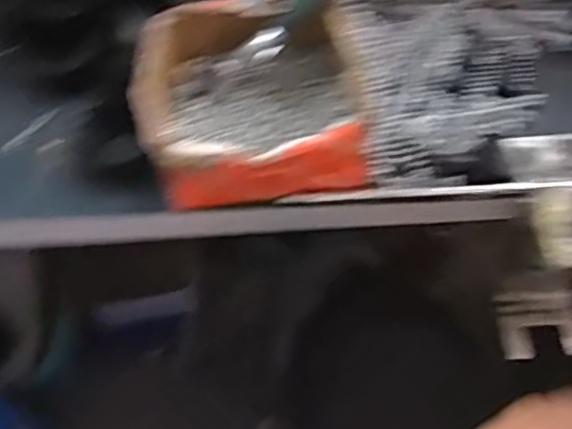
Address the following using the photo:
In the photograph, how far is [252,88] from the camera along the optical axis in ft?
1.811

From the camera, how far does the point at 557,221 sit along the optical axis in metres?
0.458

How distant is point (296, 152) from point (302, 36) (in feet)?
0.448

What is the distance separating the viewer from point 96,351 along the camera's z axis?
912 millimetres

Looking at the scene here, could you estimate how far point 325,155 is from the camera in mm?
466

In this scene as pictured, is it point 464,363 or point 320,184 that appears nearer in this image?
point 320,184

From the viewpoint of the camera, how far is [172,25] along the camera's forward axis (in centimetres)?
51.4

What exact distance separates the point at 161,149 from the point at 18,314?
20.15 inches

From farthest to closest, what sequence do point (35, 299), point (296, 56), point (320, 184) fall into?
point (35, 299) → point (296, 56) → point (320, 184)

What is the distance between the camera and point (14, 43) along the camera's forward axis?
2.006 ft

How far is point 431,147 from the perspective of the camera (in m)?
0.519

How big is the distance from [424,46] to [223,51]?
0.531ft

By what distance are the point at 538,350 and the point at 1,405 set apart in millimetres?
501

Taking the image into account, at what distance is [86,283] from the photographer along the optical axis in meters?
0.901

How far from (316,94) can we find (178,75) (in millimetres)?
110

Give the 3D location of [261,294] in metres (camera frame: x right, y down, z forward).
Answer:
(-0.033, 0.107, 0.926)

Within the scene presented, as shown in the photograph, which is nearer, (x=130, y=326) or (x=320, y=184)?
(x=320, y=184)

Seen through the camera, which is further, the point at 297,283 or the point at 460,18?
the point at 297,283

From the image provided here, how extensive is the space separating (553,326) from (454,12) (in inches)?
11.02

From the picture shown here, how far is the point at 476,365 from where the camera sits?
0.568 metres

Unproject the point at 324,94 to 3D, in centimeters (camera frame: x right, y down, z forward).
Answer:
(3.1, -9.5, 54.5)

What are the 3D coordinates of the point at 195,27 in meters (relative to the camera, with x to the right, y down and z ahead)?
(-0.069, -0.142, 0.524)

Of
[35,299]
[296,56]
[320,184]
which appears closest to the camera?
[320,184]
